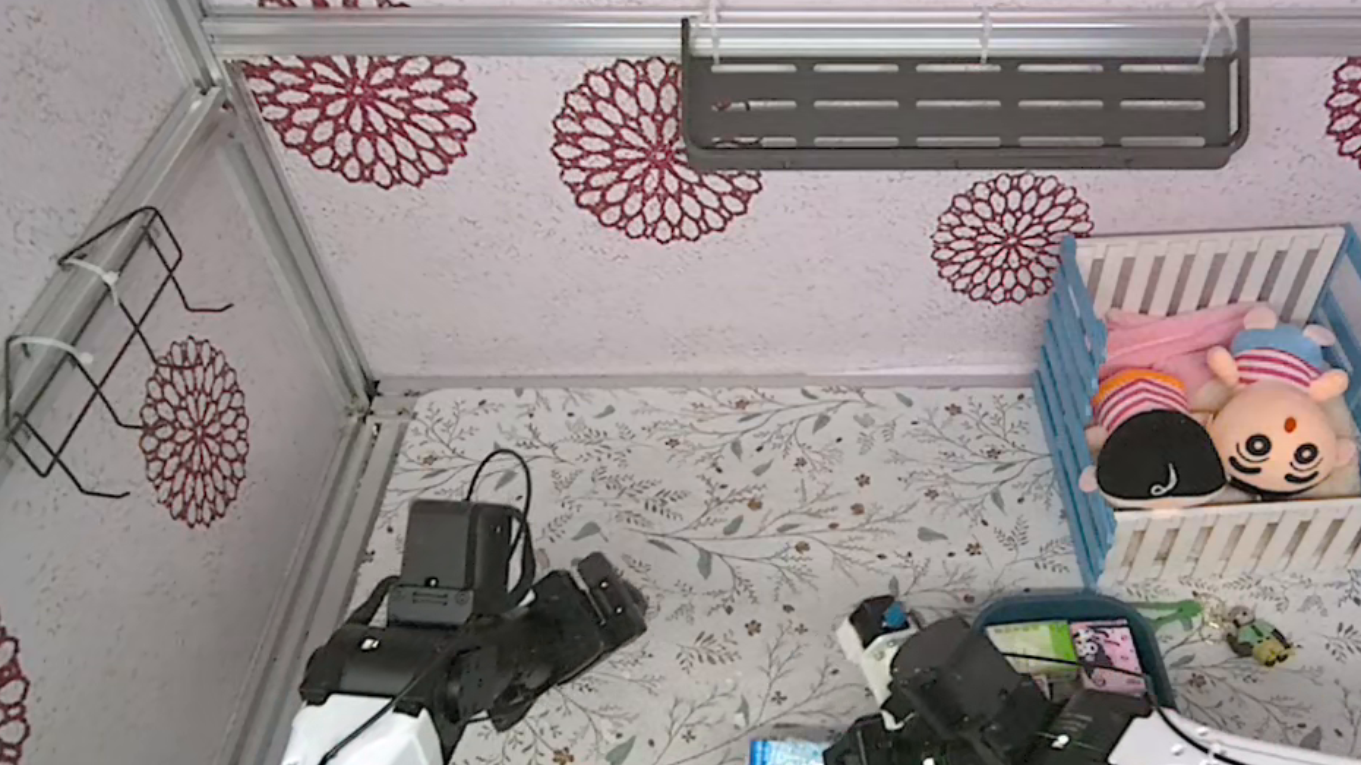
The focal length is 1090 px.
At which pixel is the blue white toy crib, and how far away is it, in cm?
(1101, 272), 109.8 cm
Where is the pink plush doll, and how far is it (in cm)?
(1150, 449), 103.0 cm
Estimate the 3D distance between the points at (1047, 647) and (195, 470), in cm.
77.8
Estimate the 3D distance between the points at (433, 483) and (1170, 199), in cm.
82.3
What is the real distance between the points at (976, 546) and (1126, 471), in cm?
16.7
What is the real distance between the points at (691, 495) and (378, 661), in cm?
59.2
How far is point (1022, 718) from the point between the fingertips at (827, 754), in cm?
22.4
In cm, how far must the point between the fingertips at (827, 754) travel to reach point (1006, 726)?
22.4
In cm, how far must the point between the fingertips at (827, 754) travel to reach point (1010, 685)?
22.7
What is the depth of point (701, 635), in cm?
103.1
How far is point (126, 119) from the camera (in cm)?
88.2
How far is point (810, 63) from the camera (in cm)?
95.4
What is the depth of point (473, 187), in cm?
108.9
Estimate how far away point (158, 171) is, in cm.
88.4
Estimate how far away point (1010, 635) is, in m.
0.960
